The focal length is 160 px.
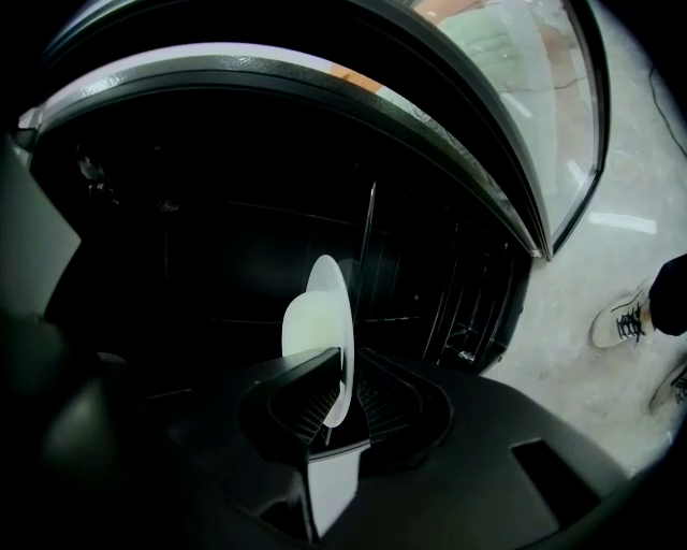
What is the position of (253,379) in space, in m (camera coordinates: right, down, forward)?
(-0.036, 0.043, 0.053)

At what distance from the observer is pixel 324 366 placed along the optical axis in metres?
0.082

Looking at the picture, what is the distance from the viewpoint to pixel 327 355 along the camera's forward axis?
3.52 inches

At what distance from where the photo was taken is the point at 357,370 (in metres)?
0.096

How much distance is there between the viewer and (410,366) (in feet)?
0.225

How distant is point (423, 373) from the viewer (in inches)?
2.41

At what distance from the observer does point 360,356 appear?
94 mm

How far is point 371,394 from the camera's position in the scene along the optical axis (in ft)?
0.258

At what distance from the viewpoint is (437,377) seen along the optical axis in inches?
2.22

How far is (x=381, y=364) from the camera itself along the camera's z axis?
0.080 m

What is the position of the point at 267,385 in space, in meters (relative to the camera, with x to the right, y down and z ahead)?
(-0.030, 0.043, 0.052)
